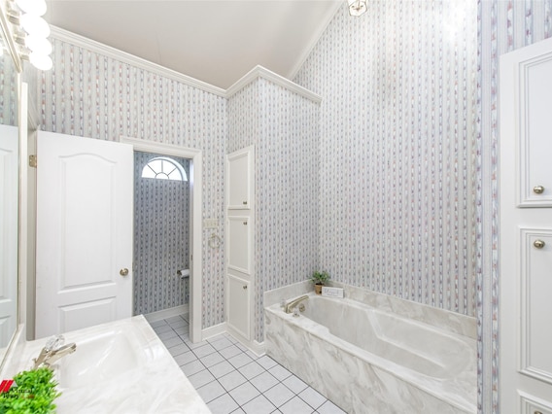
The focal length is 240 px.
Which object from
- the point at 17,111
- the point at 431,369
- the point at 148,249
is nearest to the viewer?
the point at 17,111

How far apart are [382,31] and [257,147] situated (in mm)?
1637

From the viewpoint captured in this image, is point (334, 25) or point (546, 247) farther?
point (334, 25)

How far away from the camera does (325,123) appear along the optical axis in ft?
9.36

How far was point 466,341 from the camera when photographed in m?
1.68

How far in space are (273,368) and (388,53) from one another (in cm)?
310

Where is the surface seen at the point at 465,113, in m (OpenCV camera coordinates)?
(1.43, -0.70, 1.75)

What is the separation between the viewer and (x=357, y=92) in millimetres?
2486

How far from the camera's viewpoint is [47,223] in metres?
1.79

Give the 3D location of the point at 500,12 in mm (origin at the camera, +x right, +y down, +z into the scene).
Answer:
(884, -766, 910)

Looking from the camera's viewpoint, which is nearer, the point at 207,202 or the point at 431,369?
the point at 431,369

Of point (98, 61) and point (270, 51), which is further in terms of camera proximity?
point (270, 51)

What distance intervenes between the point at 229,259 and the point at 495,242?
2405 millimetres

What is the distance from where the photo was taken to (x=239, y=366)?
2.22m

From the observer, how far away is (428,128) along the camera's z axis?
1.95 m

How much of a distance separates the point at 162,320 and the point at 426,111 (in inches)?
152

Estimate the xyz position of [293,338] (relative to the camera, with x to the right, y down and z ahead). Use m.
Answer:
(0.16, 1.15, 2.10)

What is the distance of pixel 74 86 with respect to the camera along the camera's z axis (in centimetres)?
210

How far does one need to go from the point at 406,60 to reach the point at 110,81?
2669 mm

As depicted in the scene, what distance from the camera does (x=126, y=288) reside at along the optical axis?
2066 millimetres

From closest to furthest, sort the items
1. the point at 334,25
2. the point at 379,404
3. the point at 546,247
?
the point at 546,247, the point at 379,404, the point at 334,25

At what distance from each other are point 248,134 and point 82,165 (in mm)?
1446

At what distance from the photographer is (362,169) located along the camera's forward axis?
242cm
